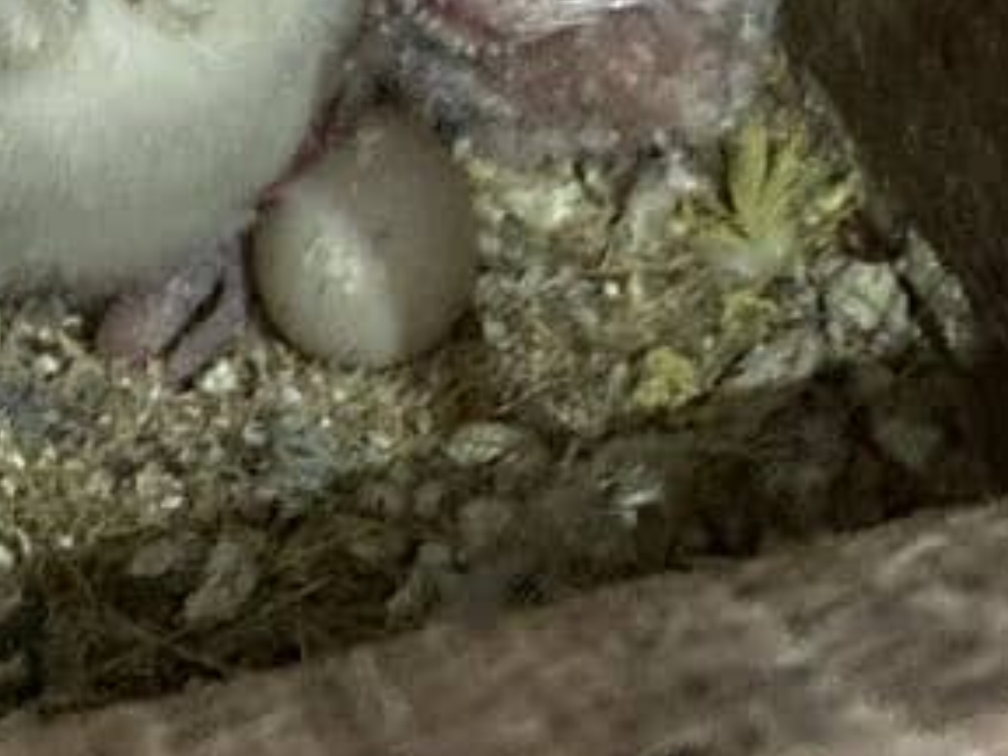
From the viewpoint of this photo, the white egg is 34.7 centimetres away.
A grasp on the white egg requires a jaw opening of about 1.8 centimetres.
